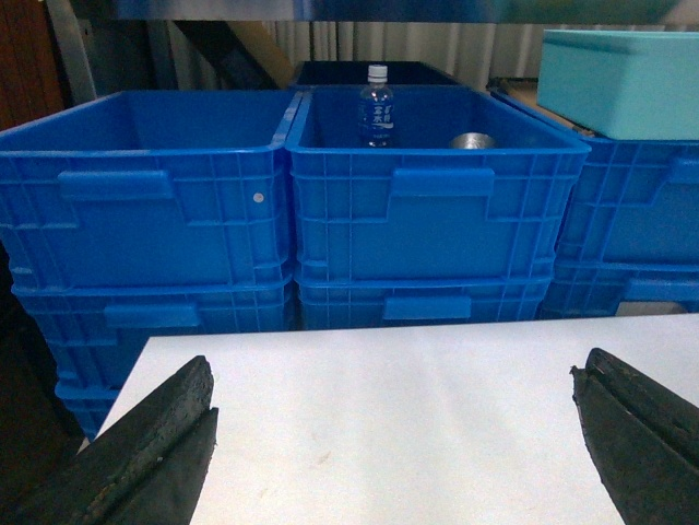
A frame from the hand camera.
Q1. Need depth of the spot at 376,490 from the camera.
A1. The spot at 376,490 sits about 351 millimeters away.

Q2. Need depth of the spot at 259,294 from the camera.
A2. The spot at 259,294 sits about 512 millimeters away.

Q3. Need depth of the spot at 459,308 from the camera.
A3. The spot at 459,308 sits about 530 millimeters away.

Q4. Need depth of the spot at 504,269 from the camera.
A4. The spot at 504,269 sits about 524 millimeters away.

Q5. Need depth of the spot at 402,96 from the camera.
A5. The spot at 402,96 sits about 803 millimeters away.

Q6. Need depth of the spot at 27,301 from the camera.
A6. The spot at 27,301 sits about 501 millimeters away.

